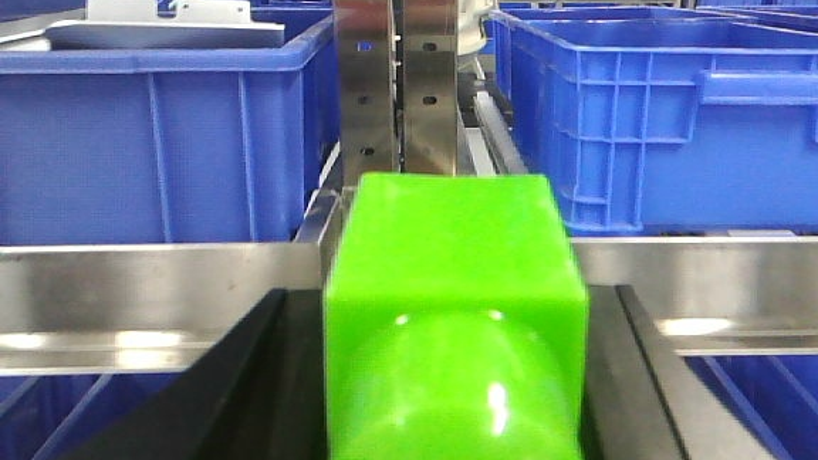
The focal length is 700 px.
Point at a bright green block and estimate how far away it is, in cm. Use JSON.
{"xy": [452, 291], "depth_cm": 8.1}
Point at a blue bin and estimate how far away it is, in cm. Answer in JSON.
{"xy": [709, 115], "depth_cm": 56.5}
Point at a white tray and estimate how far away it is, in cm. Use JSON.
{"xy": [171, 22], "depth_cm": 63.1}
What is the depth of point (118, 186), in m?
0.510
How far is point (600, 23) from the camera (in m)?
0.963
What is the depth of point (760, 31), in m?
0.869
